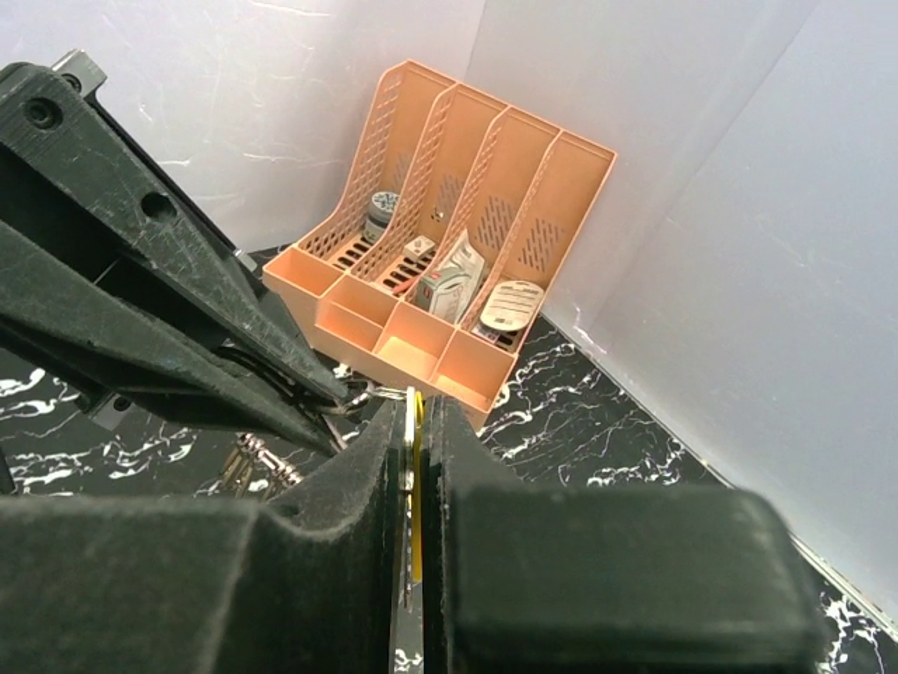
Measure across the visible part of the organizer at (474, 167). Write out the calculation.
Actual size ≈ 41.7 cm
Opposite edges: (361, 372), (496, 99)
Size in pixels = √((496 - 361)² + (372 - 99)²) = 305 px
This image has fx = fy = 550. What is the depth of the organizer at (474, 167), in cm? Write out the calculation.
Depth = focal length × actual size / size in pixels = 550 × 41.7 / 305 = 75.2 cm
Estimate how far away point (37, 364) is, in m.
0.175
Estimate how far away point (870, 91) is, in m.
0.550
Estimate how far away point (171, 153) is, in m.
0.681
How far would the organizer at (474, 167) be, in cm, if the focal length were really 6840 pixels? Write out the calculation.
Depth = focal length × actual size / size in pixels = 6840 × 41.7 / 305 = 935.2 cm
